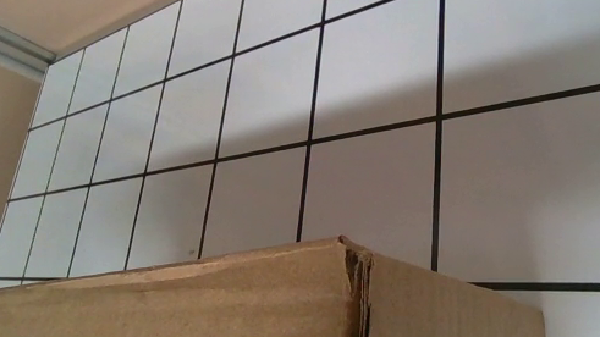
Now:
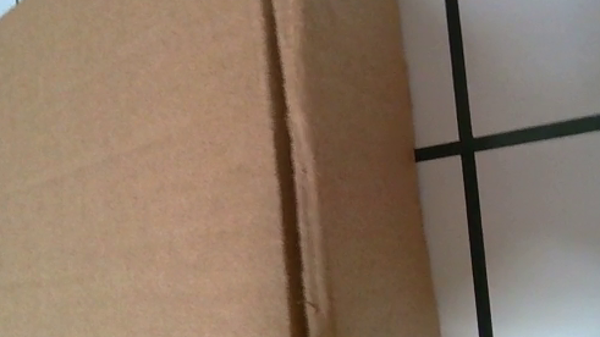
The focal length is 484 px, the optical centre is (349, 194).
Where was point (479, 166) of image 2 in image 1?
out of view
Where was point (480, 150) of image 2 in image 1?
out of view
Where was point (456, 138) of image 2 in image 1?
out of view
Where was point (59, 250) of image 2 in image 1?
hidden
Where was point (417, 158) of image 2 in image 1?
out of view
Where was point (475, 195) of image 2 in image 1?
out of view
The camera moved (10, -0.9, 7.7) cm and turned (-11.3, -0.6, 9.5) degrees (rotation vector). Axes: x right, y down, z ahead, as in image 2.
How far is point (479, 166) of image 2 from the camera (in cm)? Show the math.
Same point in image 1: out of view, so can't triangulate
Estimated depth ~ 12.9 cm
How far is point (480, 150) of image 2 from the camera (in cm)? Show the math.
Same point in image 1: out of view, so can't triangulate
Estimated depth ~ 12.9 cm
